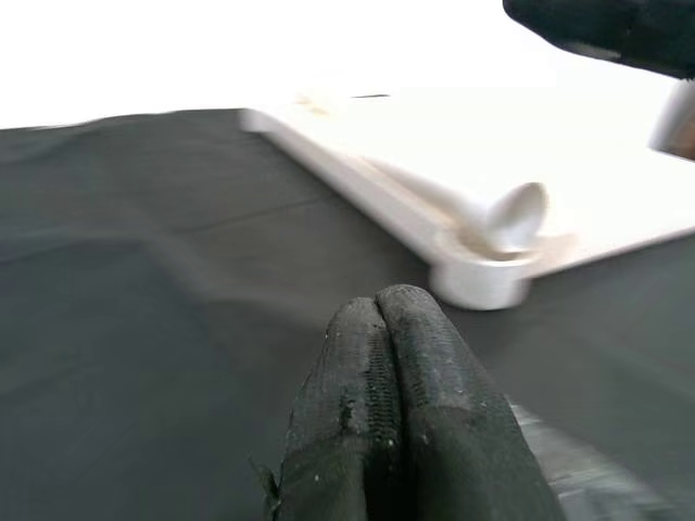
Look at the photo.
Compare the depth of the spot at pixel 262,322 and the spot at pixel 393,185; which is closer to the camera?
spot at pixel 262,322

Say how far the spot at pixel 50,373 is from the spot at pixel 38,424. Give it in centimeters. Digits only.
2.9

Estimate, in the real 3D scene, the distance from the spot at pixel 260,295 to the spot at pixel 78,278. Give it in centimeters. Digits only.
10.8

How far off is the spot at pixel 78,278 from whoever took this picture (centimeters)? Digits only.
25.9

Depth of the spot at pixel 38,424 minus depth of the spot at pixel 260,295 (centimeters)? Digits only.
-8.0

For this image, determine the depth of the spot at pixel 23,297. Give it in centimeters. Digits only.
24.1

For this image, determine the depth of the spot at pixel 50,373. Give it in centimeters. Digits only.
19.9

